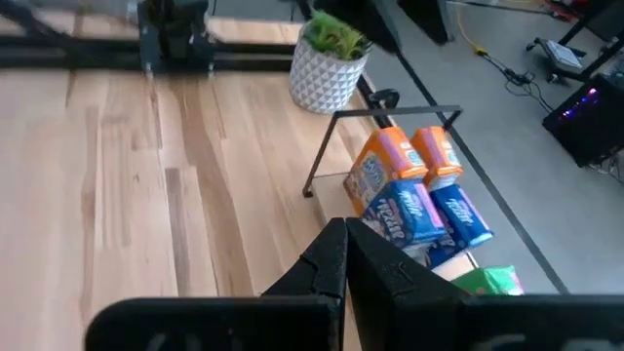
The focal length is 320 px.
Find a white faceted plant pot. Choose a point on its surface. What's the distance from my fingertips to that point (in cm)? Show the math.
Where the fingertips would meet: pixel (348, 231), depth: about 10.9 cm
White faceted plant pot: pixel (324, 76), depth: about 56.5 cm
Ahead = object depth - fingertip depth = 56.5 - 10.9 = 45.6 cm
Right of the fingertips: about 0.1 cm
Down from the fingertips: about -19.8 cm
Distance = sqrt(ahead^2 + right^2 + down^2) = sqrt(45.6^2 + 0.1^2 + (-19.8)^2) = 49.7 cm
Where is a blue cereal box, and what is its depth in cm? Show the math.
Pixel: (402, 209)
Opposite edges: (385, 186), (414, 243)
Size in pixels = sqrt((414 - 385)^2 + (243 - 186)^2) = 64 px
Physical size: about 7.4 cm
Depth = focal length * physical size / size in pixels = 320 * 7.4 / 64 = 37.0 cm
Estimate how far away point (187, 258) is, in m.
0.413
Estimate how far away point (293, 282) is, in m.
0.063
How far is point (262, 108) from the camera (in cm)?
60.6
